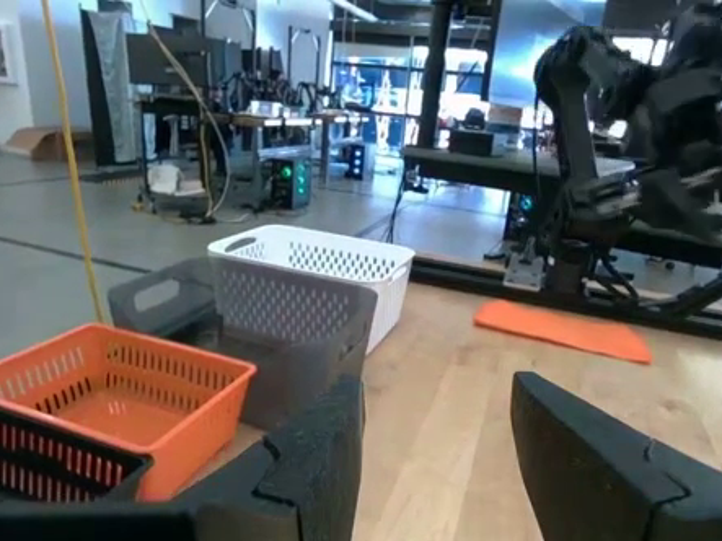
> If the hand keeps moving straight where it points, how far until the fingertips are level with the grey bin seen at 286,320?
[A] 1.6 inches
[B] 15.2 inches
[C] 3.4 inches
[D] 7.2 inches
B
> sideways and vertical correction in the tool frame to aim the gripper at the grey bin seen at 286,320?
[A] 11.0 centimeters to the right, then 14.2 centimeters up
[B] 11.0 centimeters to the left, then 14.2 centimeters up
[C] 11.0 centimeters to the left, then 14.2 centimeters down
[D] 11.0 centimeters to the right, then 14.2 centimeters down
C
